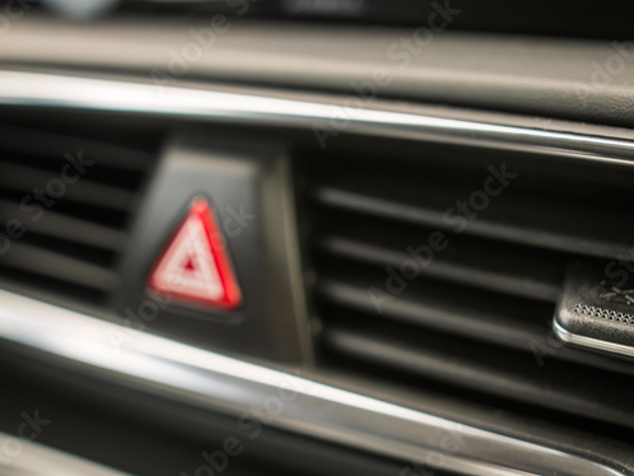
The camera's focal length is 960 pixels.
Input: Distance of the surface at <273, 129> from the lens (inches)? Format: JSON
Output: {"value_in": 9.1}
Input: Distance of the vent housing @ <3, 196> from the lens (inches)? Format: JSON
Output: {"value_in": 11.5}
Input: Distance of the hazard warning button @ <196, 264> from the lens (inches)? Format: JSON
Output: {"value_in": 9.7}
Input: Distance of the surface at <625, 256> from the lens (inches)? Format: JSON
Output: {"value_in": 7.9}
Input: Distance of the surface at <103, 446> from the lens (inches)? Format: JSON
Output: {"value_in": 10.9}
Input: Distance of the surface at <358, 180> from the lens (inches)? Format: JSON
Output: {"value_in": 9.1}
